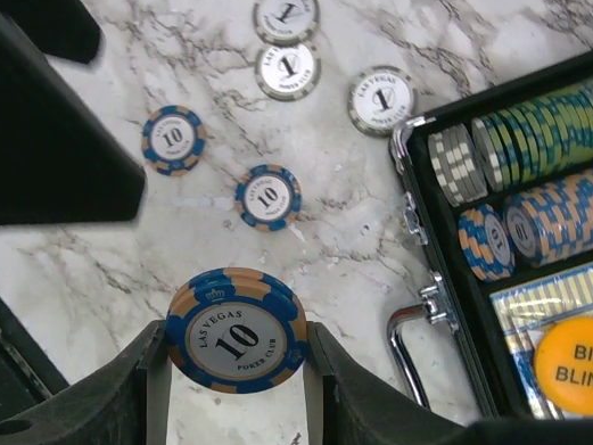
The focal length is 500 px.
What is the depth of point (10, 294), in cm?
32.5
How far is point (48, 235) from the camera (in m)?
0.32
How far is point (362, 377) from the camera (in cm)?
9.8
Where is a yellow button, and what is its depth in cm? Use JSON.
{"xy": [587, 354], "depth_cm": 24.2}
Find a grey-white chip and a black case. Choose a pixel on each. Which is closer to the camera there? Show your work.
Grey-white chip: pixel (288, 64), depth ~ 29.7 cm
Black case: pixel (456, 291), depth ~ 25.4 cm
Comparison: 25.4 < 29.7
Closer: black case
